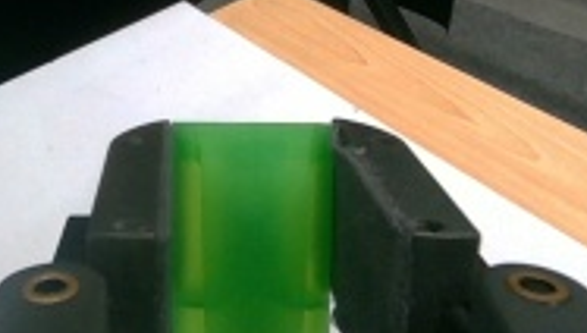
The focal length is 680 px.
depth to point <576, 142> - 43.7 centimeters
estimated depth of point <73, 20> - 111.6 centimeters
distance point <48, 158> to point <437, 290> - 37.7 centimeters
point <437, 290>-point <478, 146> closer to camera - Point <437, 290>
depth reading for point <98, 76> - 47.8 centimeters
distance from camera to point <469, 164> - 42.6 centimeters
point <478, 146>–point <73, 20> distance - 86.7 centimeters
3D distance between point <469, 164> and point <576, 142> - 6.6 centimeters
